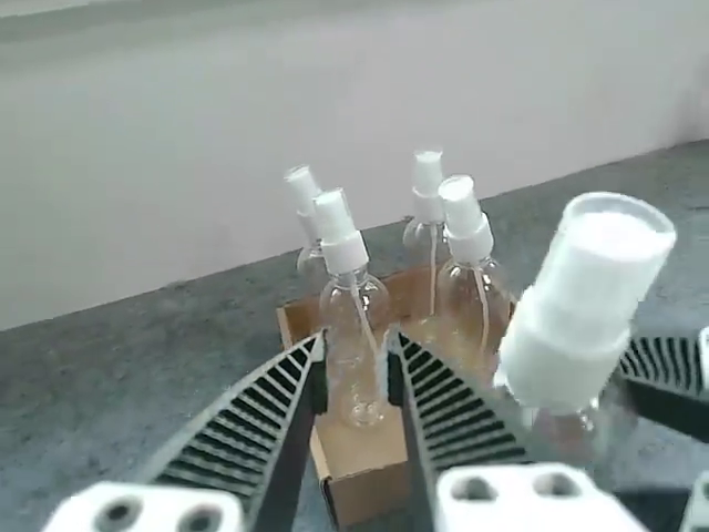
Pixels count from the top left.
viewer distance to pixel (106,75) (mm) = 379
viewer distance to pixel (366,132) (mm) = 465
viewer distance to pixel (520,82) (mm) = 488
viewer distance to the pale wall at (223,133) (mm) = 428
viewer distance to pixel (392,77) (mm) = 447
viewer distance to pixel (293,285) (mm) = 453
